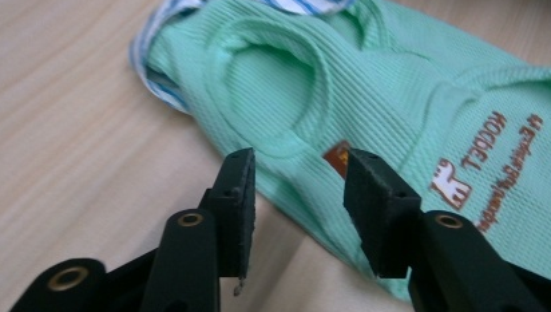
What's the z-distance of the green cloth @ (393, 87) from the camera, in centimeters? Format: JSON
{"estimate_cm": 15.7}

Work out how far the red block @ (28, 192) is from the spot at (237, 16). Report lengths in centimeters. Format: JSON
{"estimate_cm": null}

